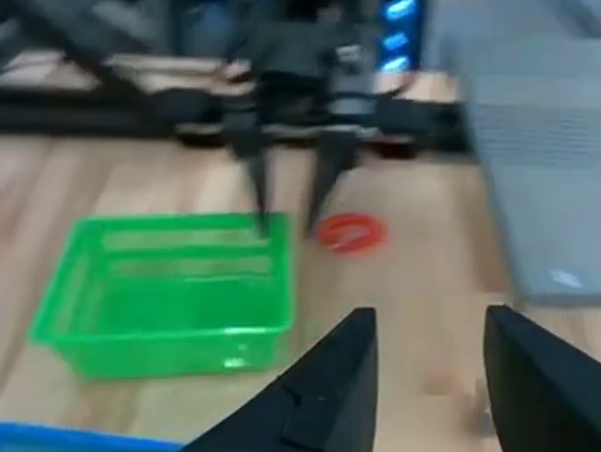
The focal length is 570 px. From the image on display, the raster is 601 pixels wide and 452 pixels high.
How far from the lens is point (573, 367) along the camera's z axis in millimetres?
74

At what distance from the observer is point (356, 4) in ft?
1.26

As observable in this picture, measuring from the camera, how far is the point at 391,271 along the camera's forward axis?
1.527 ft

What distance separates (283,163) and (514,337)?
50.9 centimetres

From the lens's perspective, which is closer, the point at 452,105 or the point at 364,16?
the point at 364,16

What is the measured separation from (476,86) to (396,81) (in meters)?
0.25

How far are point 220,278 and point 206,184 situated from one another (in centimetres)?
13.1

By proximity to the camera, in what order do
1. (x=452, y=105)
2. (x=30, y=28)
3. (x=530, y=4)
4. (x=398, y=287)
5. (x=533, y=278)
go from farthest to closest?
(x=530, y=4), (x=452, y=105), (x=30, y=28), (x=398, y=287), (x=533, y=278)

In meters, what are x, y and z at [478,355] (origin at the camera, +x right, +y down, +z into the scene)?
(0.130, 0.094, 0.398)

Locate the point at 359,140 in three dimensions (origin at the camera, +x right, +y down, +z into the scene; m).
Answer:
(0.043, -0.061, 0.405)

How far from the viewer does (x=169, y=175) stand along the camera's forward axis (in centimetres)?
57.3

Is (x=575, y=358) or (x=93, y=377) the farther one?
(x=93, y=377)

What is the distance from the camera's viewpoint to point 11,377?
0.40 m

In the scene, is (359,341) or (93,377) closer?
(359,341)

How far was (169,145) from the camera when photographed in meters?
0.61

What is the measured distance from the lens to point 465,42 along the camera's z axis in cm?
48.1

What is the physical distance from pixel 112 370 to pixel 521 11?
344.9cm

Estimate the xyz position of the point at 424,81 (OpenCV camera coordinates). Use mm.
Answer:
(154, -179, 693)

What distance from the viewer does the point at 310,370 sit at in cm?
7.7

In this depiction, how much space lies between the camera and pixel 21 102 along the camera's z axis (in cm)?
64.5

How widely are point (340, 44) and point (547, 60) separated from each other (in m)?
0.20

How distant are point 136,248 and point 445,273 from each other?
0.24 metres

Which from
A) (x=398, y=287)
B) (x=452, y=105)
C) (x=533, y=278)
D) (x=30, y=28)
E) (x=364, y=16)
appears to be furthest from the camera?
(x=452, y=105)
